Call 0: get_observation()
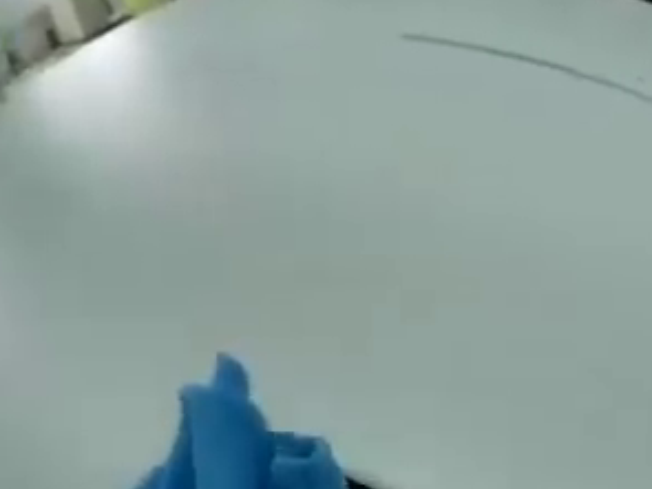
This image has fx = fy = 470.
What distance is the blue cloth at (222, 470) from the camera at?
4.1 inches
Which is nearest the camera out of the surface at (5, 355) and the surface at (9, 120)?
the surface at (5, 355)
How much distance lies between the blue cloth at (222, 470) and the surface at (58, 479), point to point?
3.3 inches
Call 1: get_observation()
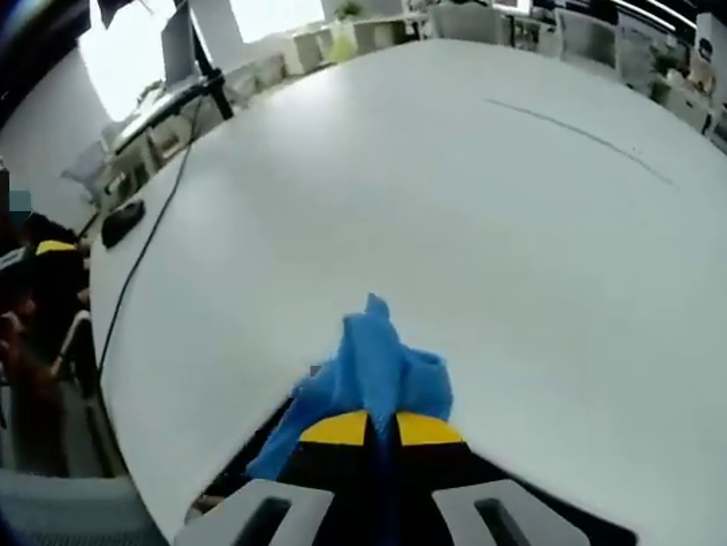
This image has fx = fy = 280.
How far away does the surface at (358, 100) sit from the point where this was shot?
15.5 inches
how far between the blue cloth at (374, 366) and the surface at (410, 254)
3.7 inches
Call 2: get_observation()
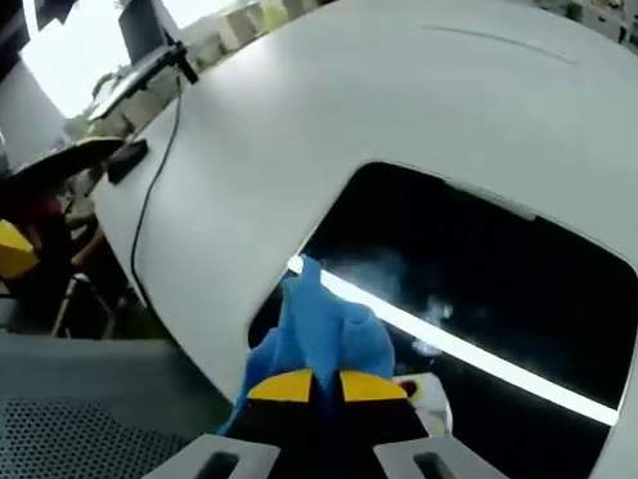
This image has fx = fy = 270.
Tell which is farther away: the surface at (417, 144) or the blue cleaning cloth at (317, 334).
the surface at (417, 144)
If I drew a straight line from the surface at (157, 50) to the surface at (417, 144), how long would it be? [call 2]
31.4 inches
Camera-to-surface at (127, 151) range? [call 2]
15.0 inches
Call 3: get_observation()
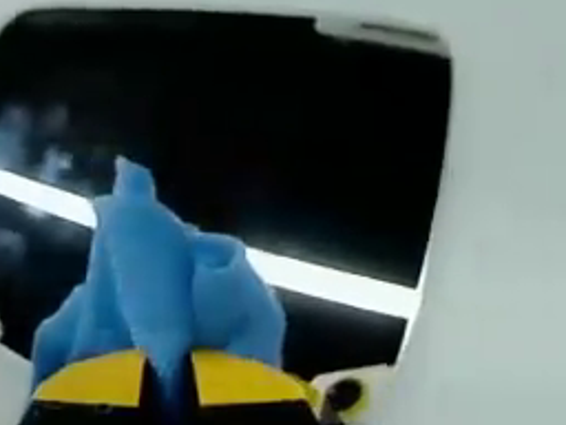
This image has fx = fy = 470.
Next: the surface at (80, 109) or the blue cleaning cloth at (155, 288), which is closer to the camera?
the blue cleaning cloth at (155, 288)
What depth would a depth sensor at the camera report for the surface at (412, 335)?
5.3 inches
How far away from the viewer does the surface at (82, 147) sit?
6.8 inches
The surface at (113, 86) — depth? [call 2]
56.4 inches
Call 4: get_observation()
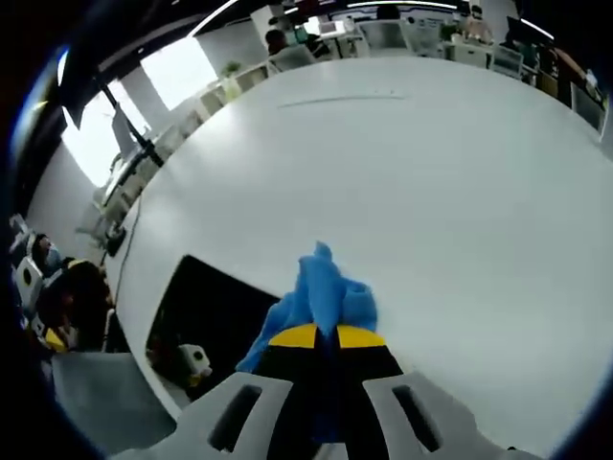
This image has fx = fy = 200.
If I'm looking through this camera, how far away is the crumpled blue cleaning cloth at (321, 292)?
4.5 inches
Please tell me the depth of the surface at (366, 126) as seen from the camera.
10.3 inches
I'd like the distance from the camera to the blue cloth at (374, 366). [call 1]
4.5 inches
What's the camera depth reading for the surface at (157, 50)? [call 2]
21.3 inches
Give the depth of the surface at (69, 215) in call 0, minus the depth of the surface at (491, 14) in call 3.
3.4 inches
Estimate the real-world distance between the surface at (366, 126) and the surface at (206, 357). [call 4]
13.6 inches
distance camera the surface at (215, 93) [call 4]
121.1 inches
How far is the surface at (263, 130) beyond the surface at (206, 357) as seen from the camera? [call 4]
8.5 inches
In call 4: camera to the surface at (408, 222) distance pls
6.3 inches
